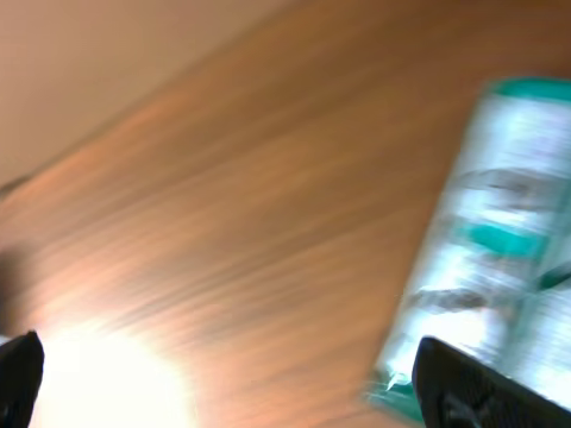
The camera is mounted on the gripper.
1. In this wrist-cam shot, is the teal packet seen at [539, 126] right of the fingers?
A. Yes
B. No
A. Yes
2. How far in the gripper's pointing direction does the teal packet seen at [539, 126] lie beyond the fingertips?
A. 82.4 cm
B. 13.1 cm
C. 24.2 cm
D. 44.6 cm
C. 24.2 cm
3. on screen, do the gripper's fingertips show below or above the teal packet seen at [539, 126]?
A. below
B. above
A. below
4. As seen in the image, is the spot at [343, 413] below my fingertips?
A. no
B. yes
B. yes
